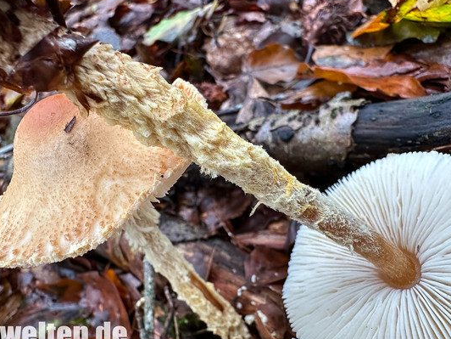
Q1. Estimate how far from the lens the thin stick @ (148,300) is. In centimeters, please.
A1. around 14.0 centimeters

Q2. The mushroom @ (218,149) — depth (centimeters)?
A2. around 9.3 centimeters

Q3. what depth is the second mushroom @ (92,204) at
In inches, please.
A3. around 4.0 inches

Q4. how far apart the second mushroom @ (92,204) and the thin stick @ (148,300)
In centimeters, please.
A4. around 4.8 centimeters

